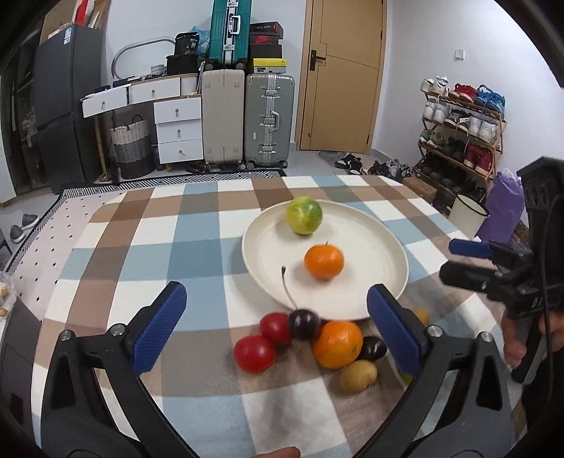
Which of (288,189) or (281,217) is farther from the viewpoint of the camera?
(288,189)

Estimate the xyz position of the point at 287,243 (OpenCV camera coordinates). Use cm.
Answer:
(1.7, 3.4, 34.8)

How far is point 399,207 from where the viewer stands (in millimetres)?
492

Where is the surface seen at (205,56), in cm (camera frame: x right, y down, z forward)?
(-57.9, -135.3, 132.6)

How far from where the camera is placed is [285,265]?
31.2 centimetres

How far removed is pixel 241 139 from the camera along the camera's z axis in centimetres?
170.7

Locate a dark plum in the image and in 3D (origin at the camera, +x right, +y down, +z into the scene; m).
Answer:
(372, 348), at (0.101, 0.134, 0.184)

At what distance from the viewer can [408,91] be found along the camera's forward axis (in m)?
1.868

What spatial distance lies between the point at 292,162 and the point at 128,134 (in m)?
1.646

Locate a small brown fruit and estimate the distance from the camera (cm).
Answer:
[357, 376], 15.5 cm

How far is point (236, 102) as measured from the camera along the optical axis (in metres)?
1.511

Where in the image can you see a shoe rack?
(459, 133)

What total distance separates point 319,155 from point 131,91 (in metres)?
2.097

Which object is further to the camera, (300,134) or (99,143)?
(300,134)

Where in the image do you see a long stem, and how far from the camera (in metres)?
(286, 289), 0.275 metres

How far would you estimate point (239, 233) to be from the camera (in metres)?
0.371

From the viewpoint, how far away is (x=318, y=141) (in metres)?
2.533

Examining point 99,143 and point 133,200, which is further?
point 99,143

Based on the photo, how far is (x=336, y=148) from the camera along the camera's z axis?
263.4 cm

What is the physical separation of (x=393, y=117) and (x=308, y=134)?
1.149m

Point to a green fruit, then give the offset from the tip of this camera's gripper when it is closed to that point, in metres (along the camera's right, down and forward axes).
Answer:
(304, 215), offset (0.043, -0.044, 0.208)

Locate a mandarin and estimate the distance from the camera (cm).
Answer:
[323, 262], 26.8 cm

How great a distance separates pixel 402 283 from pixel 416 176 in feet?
6.980
